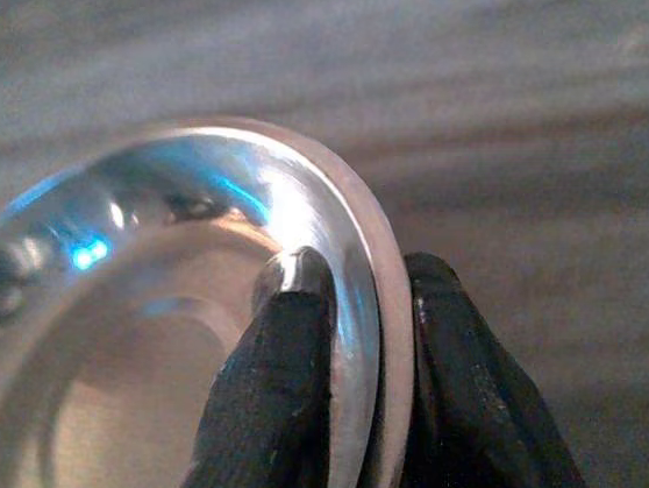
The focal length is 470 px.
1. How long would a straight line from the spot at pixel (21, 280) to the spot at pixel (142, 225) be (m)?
0.045 m
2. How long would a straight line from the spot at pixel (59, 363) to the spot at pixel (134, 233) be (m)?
0.049 m
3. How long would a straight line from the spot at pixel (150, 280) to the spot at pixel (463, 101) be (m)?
0.137 m
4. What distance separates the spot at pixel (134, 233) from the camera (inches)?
6.4 in
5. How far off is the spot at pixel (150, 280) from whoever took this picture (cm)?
16.2 cm
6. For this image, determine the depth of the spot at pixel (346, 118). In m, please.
0.207 m
